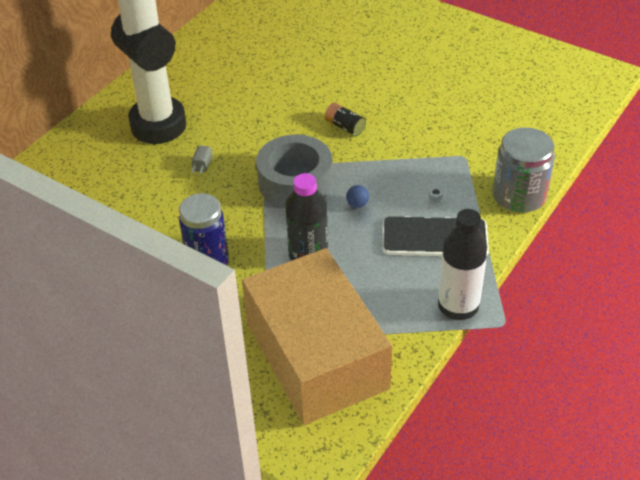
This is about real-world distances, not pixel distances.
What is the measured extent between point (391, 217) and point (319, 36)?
0.486 meters

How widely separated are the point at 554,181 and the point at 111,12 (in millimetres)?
772

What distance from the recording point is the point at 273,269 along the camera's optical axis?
4.246 ft

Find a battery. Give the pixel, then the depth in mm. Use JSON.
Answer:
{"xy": [345, 119], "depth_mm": 1600}

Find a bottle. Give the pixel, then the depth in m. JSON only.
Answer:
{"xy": [306, 218], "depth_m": 1.348}

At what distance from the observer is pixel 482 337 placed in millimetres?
2251

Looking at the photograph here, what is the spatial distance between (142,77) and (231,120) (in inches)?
7.02

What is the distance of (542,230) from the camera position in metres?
2.477

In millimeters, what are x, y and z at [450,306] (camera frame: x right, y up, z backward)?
(174, -89, -1332)

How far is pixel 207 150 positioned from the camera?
5.123ft

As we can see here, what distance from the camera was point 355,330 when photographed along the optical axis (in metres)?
1.222

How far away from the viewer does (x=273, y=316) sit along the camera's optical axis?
4.068 feet

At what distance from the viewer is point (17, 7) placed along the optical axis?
147.7 cm

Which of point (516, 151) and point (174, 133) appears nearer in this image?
point (516, 151)

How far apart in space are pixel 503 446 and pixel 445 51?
32.50 inches

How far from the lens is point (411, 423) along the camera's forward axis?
209.9cm

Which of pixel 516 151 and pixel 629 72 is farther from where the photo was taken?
pixel 629 72

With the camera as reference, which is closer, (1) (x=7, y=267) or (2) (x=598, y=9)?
(1) (x=7, y=267)

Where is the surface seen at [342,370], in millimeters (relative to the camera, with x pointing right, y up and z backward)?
(27, -156, -1193)
